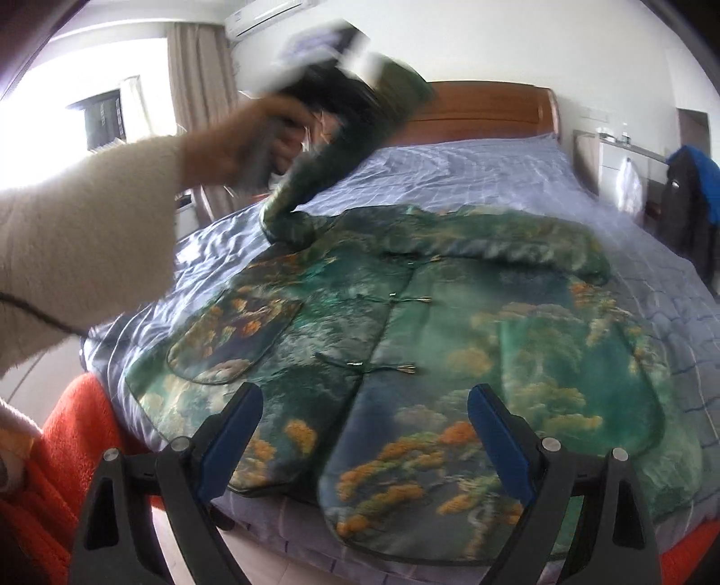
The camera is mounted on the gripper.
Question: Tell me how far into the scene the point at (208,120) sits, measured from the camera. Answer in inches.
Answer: The camera is 64.4 in from the point at (208,120).

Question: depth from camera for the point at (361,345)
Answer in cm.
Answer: Around 24.7 cm.

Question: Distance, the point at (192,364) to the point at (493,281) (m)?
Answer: Just about 0.353 m.

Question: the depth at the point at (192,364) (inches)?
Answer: 10.2 in from the camera.

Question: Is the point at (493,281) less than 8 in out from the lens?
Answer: Nope.

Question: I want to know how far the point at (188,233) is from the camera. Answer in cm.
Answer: 187.7 cm.

